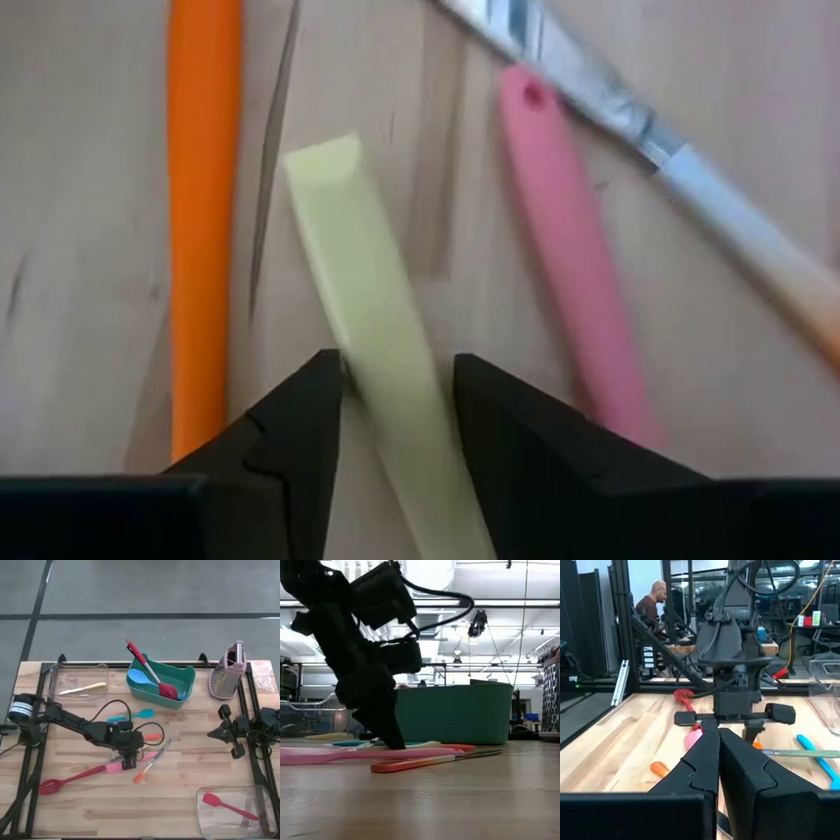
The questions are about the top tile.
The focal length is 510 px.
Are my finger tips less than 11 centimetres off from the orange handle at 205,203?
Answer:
Yep.
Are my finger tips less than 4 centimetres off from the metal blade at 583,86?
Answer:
Nope.
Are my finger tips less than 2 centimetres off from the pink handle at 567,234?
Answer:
Nope.
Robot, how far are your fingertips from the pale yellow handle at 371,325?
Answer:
12 millimetres.
